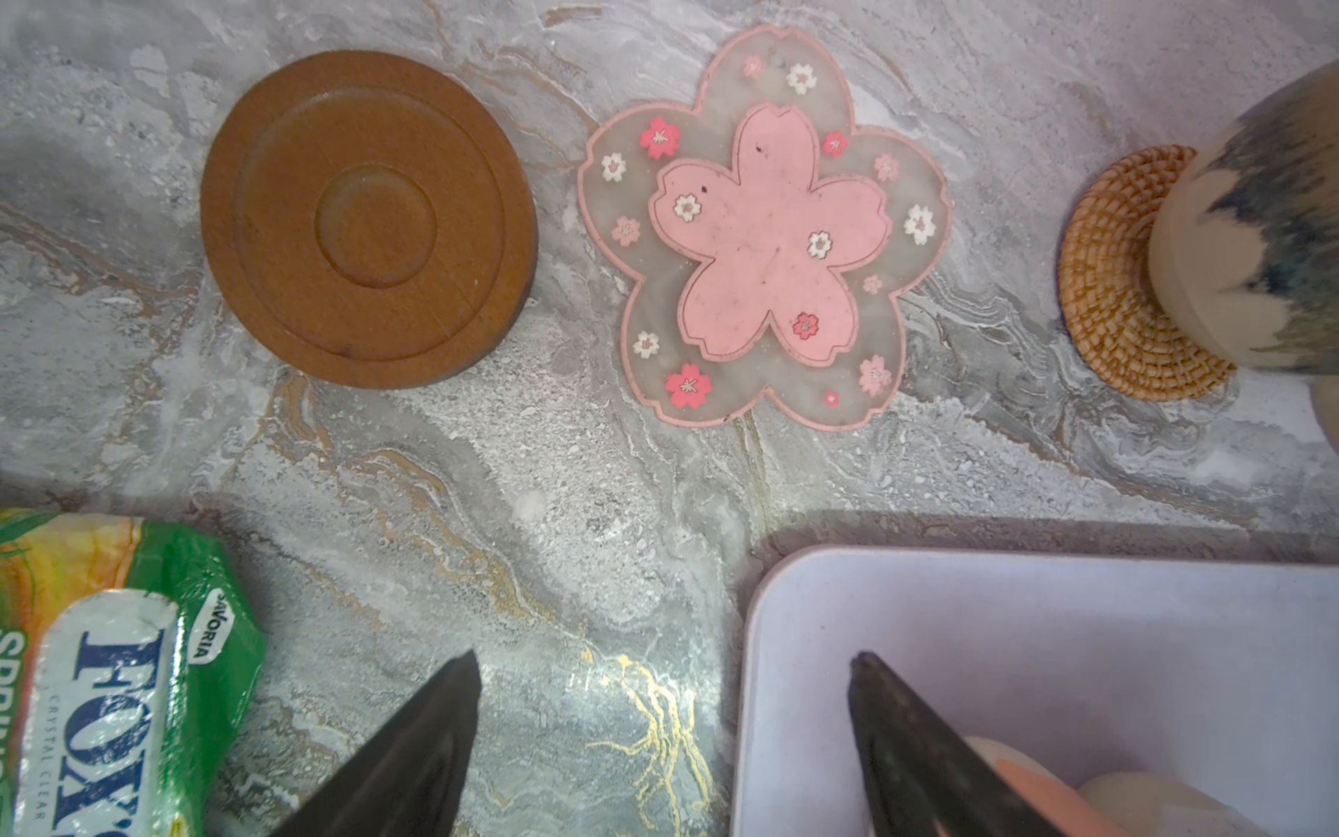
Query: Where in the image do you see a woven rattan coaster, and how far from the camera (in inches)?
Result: <1114, 289>, 8.3 inches
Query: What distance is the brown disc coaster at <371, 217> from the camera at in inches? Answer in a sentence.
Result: In camera coordinates, the brown disc coaster at <371, 217> has a depth of 6.6 inches.
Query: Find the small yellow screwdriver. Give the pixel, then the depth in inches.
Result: I don't see the small yellow screwdriver anywhere in the frame.
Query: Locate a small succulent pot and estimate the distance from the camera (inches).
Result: I don't see the small succulent pot anywhere in the frame.
